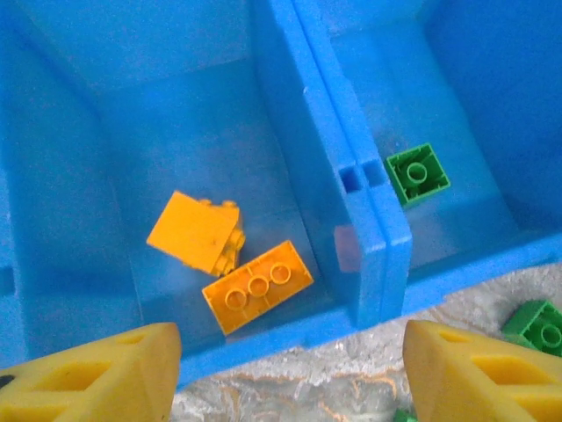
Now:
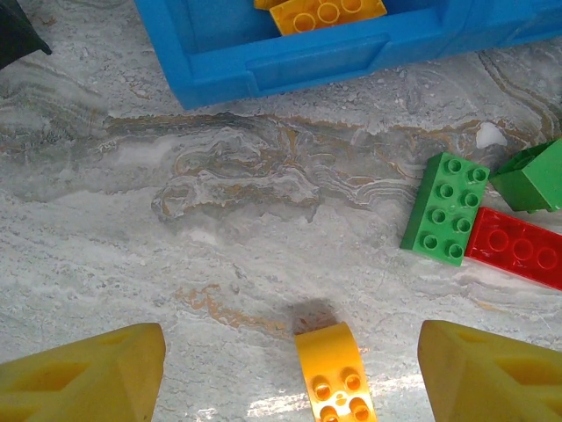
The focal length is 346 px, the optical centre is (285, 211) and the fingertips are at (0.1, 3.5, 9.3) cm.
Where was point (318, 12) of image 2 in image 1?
[248, 286]
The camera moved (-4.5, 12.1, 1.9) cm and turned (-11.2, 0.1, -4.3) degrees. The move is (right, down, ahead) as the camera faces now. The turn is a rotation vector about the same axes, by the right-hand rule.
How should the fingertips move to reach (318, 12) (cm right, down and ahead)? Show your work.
In image 1: (248, 286)
Lens distortion: small
Without the rotation = (248, 286) rotated by (11.2, -0.1, 4.3) degrees = (245, 214)
Parallax in y = 214 - 12 = 202 px
Pixels from centre = 214 - 211 = 3 px
Depth = (focal length × move down - pixels from centre × move ahead) / parallax = (346 × 12.1 - 3 × 1.9) / 202 = (4186.6 - 5.7) / 202 = 4180.9 / 202 = 20.7 cm
Right of the camera = (x - centre x) × depth / focal length = (318 - 285) × 20.7 / 346 = 2.0 cm
Down from the camera = (y - centre y) × depth / focal length = (12 - 211) × 20.7 / 346 = -11.9 cm
From the fingertips = (right, down, depth) - fingertips = (2.0, -11.9, 20.7) - (0.1, 3.5, 9.3) = (1.9, -15.4, 11.4) cm
Between the fingers? no
